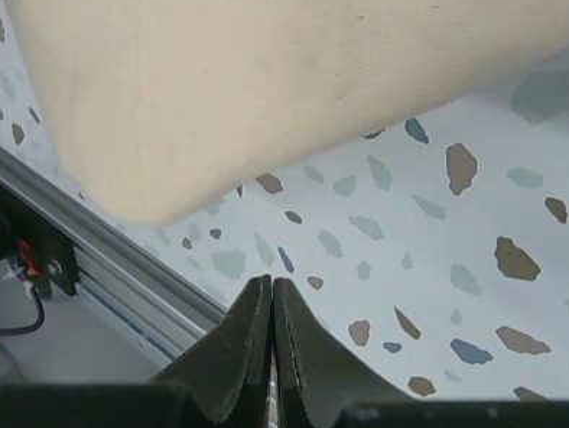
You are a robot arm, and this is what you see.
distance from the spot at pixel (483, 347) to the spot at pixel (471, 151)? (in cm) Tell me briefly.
approx 9 centimeters
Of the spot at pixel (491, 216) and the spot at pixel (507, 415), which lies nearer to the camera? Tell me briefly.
the spot at pixel (507, 415)
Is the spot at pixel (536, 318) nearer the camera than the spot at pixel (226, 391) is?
No
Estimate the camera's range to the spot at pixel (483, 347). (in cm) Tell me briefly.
About 24 centimeters from the camera.
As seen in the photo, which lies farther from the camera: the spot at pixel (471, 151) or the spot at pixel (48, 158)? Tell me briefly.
The spot at pixel (48, 158) is further away.
